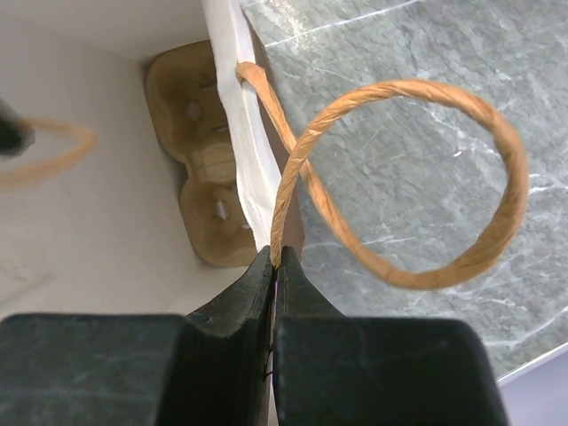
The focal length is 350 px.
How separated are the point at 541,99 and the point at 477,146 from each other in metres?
0.073

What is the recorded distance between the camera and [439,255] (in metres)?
0.388

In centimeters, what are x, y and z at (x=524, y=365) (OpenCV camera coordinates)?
(28.0, 18.4, 41.1)

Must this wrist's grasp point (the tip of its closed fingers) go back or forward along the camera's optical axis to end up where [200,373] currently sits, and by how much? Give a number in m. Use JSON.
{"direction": "back", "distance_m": 0.109}

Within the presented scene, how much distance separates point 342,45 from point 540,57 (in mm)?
192

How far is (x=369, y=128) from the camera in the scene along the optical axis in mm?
362

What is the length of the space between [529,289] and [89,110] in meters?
0.459

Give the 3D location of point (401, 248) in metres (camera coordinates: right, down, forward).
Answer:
(0.124, 0.041, 0.389)

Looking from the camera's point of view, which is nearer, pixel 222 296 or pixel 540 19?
pixel 222 296

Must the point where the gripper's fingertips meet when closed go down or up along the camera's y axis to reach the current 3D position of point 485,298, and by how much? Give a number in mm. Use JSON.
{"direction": "down", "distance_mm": 82}

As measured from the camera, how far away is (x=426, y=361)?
31 mm

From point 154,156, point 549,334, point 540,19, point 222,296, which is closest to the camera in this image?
point 222,296

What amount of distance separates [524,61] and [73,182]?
401 millimetres

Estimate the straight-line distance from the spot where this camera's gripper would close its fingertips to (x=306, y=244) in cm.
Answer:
24.8

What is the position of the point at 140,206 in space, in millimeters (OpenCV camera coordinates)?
(-112, -4, 259)

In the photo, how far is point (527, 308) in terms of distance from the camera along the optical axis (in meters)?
0.395

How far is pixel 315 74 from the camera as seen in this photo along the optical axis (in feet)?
1.163

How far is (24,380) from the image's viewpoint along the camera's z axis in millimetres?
30

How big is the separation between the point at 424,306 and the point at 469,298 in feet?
0.168

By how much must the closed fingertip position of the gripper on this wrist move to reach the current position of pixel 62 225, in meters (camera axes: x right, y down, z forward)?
(-0.118, -0.011, 0.038)

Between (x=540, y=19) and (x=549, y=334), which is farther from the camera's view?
(x=549, y=334)

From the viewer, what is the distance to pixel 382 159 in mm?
369

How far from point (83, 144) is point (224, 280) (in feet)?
0.602

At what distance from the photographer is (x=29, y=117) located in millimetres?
179

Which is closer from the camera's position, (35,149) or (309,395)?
(309,395)

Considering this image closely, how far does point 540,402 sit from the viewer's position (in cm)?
41.6

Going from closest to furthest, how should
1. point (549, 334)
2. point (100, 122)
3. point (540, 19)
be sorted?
point (100, 122) < point (540, 19) < point (549, 334)
